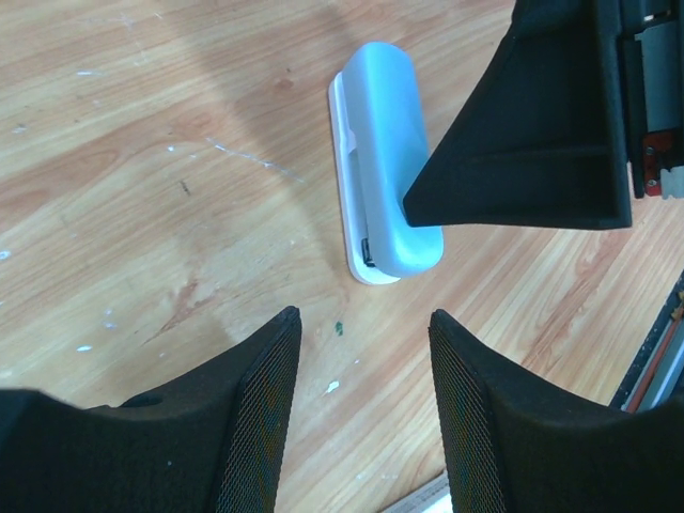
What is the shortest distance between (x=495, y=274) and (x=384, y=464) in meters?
0.12

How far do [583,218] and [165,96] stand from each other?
0.17 meters

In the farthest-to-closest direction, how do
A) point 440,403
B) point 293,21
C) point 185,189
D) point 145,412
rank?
point 293,21
point 185,189
point 440,403
point 145,412

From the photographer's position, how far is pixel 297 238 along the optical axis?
0.21m

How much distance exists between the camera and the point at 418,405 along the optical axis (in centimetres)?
21.8

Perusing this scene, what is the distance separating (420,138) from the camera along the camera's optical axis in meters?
0.20

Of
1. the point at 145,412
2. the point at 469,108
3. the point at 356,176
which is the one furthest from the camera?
the point at 356,176

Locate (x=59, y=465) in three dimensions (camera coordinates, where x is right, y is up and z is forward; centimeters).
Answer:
(-2.4, -1.8, 4.0)

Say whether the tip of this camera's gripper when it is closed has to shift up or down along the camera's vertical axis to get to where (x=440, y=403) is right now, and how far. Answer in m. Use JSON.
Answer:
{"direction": "down", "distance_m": 0.021}

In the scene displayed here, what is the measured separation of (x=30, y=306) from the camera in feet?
0.52

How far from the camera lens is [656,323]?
32.4cm

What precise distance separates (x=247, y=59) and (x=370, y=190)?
0.283 ft

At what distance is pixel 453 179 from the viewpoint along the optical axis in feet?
0.53

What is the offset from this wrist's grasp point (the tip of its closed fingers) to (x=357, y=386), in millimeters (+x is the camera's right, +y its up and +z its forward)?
(0, -38, 57)

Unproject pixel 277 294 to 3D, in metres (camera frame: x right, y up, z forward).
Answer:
(-0.027, -0.016, 0.198)

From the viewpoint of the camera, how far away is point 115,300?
0.559 feet

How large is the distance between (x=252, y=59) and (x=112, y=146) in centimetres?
7.6

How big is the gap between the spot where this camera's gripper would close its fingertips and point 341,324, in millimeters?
61

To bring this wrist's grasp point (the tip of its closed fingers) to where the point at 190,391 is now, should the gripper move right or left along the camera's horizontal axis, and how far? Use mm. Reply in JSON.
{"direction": "left", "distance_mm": 34}

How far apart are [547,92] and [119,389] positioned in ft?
0.56

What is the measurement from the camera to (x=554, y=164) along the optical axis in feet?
0.46

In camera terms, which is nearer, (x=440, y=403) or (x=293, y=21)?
(x=440, y=403)

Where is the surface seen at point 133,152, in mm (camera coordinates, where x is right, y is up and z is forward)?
(-81, 41, 184)

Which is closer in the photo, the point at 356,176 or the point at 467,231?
the point at 356,176

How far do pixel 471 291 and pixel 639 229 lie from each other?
7.20 inches

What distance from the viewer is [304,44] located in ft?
0.76

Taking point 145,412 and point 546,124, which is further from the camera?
point 546,124
